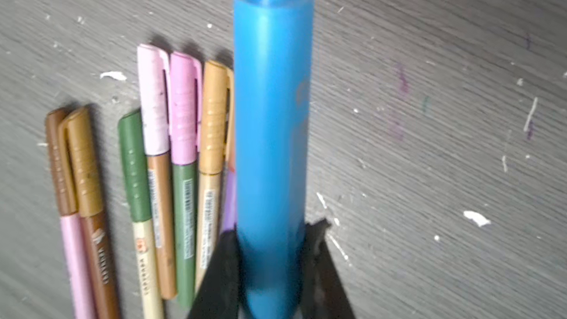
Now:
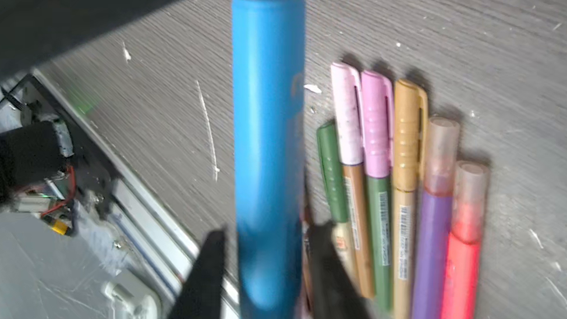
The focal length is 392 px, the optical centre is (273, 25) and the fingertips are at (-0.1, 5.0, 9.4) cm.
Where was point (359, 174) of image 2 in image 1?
[164, 164]
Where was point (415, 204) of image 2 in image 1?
[220, 186]
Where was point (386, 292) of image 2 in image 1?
[188, 287]
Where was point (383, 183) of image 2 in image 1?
[190, 170]
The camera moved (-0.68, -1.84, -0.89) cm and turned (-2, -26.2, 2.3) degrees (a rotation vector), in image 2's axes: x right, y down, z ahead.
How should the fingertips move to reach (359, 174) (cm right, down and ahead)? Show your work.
Same point in image 1: (164, 164)
Lens distortion: small
Corrected for the turn = (164, 164) rotated by (2, 26.2, -2.3) degrees = (352, 147)
Parallax in y = 147 - 174 = -27 px
Pixels from centre = 147 - 25 = 122 px
Depth = (focal length * move down - pixels from centre * move ahead) / parallax = (392 * (-1.84) - 122 * (-0.89)) / (-27) = (-721.28 - (-108.58)) / (-27) = -612.7 / (-27) = 22.7 cm
Right of the camera: about 5.0 cm
Down from the camera: about 8.1 cm
From the fingertips = (right, down, depth) - fingertips = (5.0, 8.1, 22.7) - (-0.1, 5.0, 9.4) = (5.1, 3.1, 13.3) cm
Between the fingers? no
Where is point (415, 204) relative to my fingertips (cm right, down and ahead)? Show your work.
Same point in image 1: (220, 186)
Lens distortion: small
Corrected for the turn = (220, 186) rotated by (2, 26.2, -2.3) degrees = (410, 176)
Parallax in y = 176 - 204 = -28 px
Pixels from centre = 176 - 25 = 151 px
Depth = (focal length * move down - pixels from centre * move ahead) / parallax = (392 * (-1.84) - 151 * (-0.89)) / (-28) = (-721.28 - (-134.39)) / (-28) = -586.89 / (-28) = 21.0 cm
Right of the camera: about 7.6 cm
Down from the camera: about 9.0 cm
From the fingertips = (right, down, depth) - fingertips = (7.6, 9.0, 21.0) - (-0.1, 5.0, 9.4) = (7.7, 4.0, 11.6) cm
Between the fingers? no
